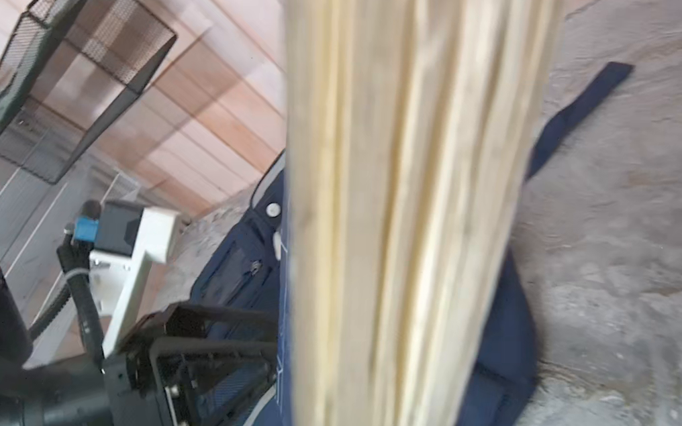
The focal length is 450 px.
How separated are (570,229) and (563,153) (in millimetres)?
69

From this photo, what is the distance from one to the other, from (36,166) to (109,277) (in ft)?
1.864

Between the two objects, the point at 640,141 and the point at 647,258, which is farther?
the point at 640,141

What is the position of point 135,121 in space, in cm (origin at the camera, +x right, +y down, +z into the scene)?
(-37.0, -15.7, 80.1)

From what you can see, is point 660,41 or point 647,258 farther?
point 660,41

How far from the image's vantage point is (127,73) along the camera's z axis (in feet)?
2.326

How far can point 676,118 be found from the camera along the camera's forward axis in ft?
1.046

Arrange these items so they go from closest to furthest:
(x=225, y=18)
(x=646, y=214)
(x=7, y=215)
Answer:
(x=646, y=214) → (x=225, y=18) → (x=7, y=215)

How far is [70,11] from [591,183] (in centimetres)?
57.3

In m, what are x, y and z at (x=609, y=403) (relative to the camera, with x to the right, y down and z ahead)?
(0.157, 0.103, 0.273)

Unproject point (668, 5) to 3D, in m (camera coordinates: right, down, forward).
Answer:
(0.275, -0.165, 0.366)

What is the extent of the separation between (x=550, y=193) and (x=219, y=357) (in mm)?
275

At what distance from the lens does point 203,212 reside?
97.9cm

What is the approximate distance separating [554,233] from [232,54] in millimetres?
490

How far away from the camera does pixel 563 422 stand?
285 millimetres

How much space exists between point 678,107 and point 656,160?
0.142 feet

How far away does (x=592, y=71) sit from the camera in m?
0.391

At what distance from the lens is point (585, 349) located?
295 millimetres

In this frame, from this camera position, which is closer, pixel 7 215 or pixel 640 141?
pixel 640 141

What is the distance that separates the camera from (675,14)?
358mm

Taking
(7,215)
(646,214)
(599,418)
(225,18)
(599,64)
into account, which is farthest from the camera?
(7,215)

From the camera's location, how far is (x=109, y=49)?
67.8cm

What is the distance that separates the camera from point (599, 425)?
0.890 feet
